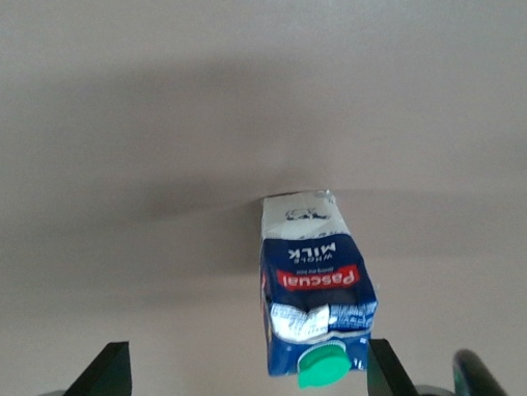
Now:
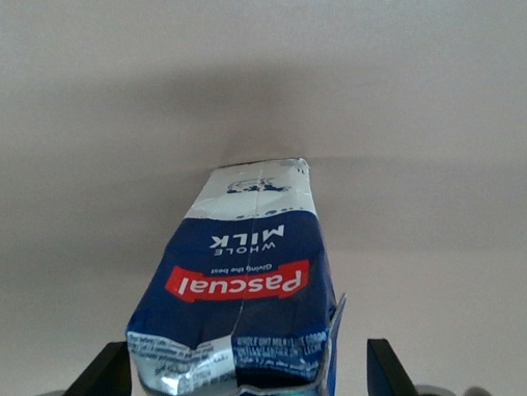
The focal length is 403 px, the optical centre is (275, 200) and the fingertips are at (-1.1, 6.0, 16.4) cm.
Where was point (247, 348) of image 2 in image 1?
[336, 311]
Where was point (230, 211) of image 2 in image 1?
[294, 233]
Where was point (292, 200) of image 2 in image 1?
[334, 225]
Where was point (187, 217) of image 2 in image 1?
[266, 238]
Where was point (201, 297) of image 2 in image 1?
[297, 288]
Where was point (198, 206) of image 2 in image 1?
[269, 229]
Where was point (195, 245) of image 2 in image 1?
[280, 256]
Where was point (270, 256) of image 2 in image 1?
[330, 262]
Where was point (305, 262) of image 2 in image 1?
[354, 266]
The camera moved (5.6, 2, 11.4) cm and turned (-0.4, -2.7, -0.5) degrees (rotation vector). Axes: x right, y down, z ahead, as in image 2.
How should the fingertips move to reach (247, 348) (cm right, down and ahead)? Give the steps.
Match in image 1: (336, 311)
Lens distortion: small
With the camera's turn undone = (336, 311) rotated by (0.4, 2.7, 0.5) degrees = (354, 309)
Disparity in x = 354 − 247 = 107 px
Pixels from centre = 354 − 275 = 79 px
Depth = (focal length × move right − pixels from centre × move ahead) ÷ disparity = (403 × 5.6 − 79 × 11.4) ÷ 107 = (2256.8 − 900.6) ÷ 107 = 1356.2 ÷ 107 = 12.7 cm
Right of the camera = (x − centre x) × depth ÷ focal length = (247 − 275) × 12.7 ÷ 403 = -0.9 cm
Down from the camera = (y − centre y) × depth ÷ focal length = (348 − 200) × 12.7 ÷ 403 = 4.7 cm
Offset = (right, down, depth) − fingertips = (-0.9, 4.7, 12.7) − (-1.1, 6.0, 16.4) = (0.2, -1.3, -3.7) cm
Between the fingers? maybe
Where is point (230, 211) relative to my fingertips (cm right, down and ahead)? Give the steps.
Match in image 1: (294, 233)
Lens distortion: small
With the camera's turn undone = (294, 233) rotated by (0.4, 2.7, 0.5) degrees = (313, 231)
Disparity in x = 313 − 230 = 83 px
Pixels from centre = 313 − 275 = 38 px
Depth = (focal length × move right − pixels from centre × move ahead) ÷ disparity = (403 × 5.6 − 38 × 11.4) ÷ 83 = (2256.8 − 433.2) ÷ 83 = 1823.6 ÷ 83 = 22.0 cm
Right of the camera = (x − centre x) × depth ÷ focal length = (230 − 275) × 22.0 ÷ 403 = -2.5 cm
Down from the camera = (y − centre y) × depth ÷ focal length = (211 − 200) × 22.0 ÷ 403 = 0.6 cm
Offset = (right, down, depth) − fingertips = (-2.5, 0.6, 22.0) − (-1.1, 6.0, 16.4) = (-1.4, -5.4, 5.6) cm
Between the fingers? no
